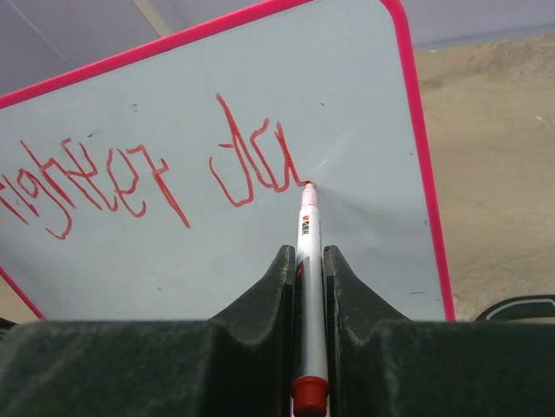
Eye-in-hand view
Pixel 519,197 and pixel 91,242: distance (mm)? Roughly is fine. 373
I need to know which of pixel 413,115 and pixel 53,256 is farther from the camera. pixel 53,256
camera to pixel 519,197 distance pls
Report lengths in mm. Roughly is fine. 341
Let me know the depth of pixel 14,251. Report lengths in mm. Roughly is fine. 315
Please report the distance between the lens and pixel 91,242. Report lengths in mm. Roughly is fine. 283
what is distance of pixel 73,183 to the camera
Report lengths in mm. Roughly is fine. 256
please estimate depth for pixel 89,28
Report lengths in mm. Roughly is fine. 741
